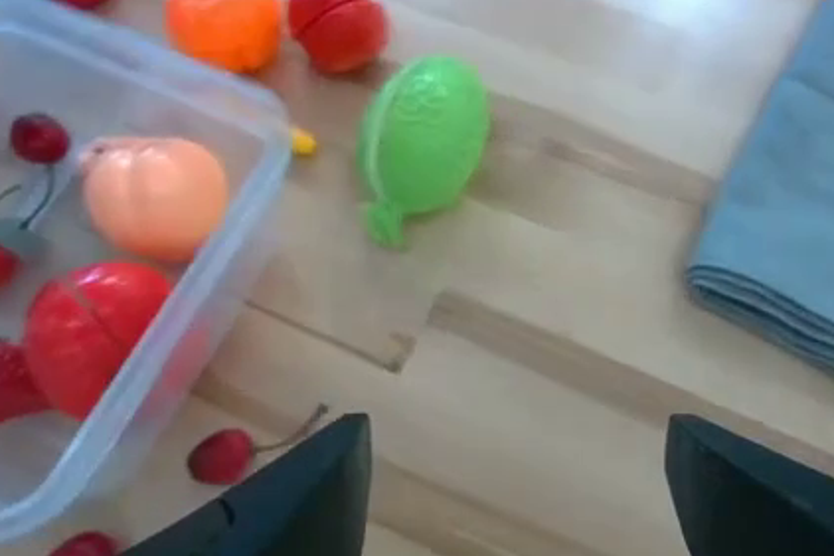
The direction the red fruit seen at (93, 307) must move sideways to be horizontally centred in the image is right.
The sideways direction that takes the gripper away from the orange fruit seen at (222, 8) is right.
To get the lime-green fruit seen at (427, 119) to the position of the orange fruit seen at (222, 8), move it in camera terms 92mm left, 57mm up and 25mm forward.
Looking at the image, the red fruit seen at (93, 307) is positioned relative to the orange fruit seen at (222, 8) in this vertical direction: down.
